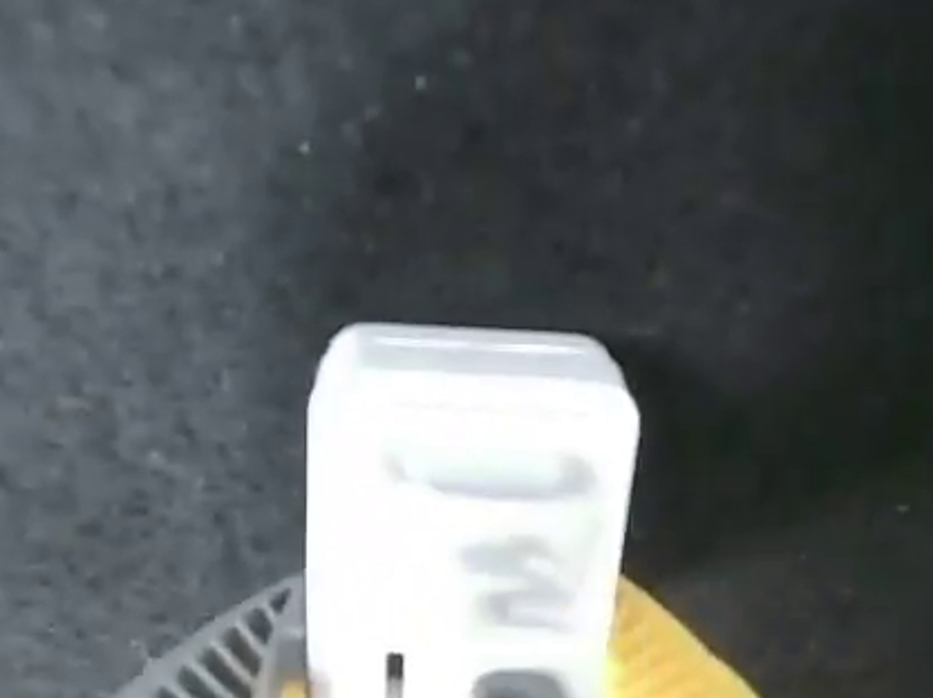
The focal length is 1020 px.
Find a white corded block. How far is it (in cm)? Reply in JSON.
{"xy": [466, 450], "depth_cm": 9.1}
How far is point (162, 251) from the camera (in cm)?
10.0
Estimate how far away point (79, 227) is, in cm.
9.8
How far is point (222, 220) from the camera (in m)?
0.098
